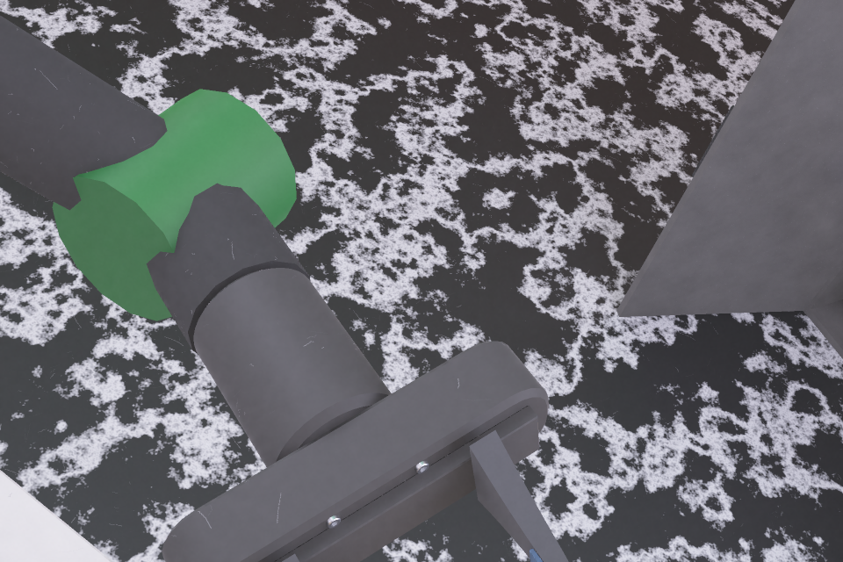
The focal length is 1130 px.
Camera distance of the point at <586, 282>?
1.9 m

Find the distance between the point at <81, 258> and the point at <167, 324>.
1.2 m

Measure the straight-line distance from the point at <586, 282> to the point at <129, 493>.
0.8 m

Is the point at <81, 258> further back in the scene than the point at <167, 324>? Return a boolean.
false

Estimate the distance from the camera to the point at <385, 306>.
1.8 m

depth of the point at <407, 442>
0.4 m

